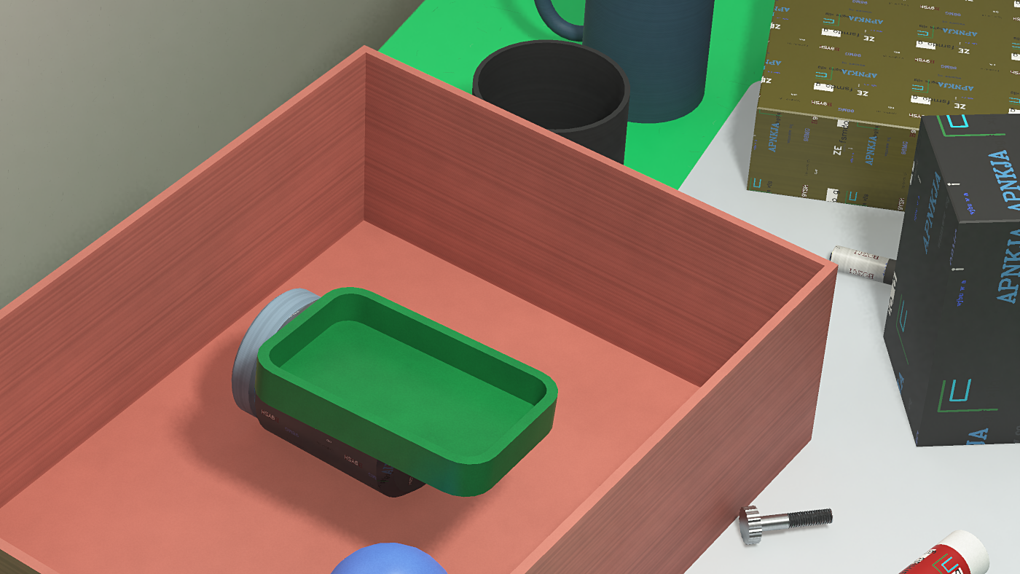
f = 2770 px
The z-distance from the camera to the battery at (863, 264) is 1.6 m.
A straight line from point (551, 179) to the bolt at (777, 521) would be 0.2 m long.
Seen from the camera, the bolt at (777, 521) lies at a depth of 1.4 m.
